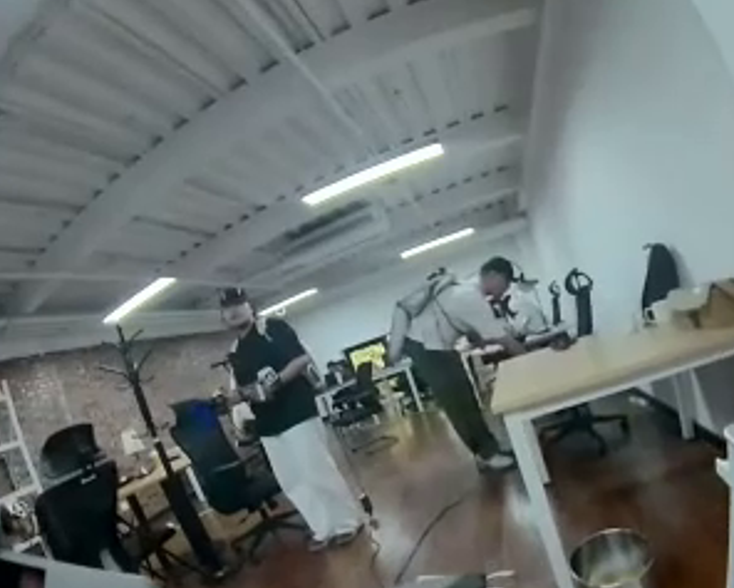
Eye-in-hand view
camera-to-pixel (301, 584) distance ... 5.5 feet.
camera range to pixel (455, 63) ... 9.4 feet.
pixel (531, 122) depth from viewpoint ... 10.4 feet.
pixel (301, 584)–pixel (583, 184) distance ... 10.6 feet.
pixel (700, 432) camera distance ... 4.5 feet.
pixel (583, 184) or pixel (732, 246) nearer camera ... Pixel (732, 246).
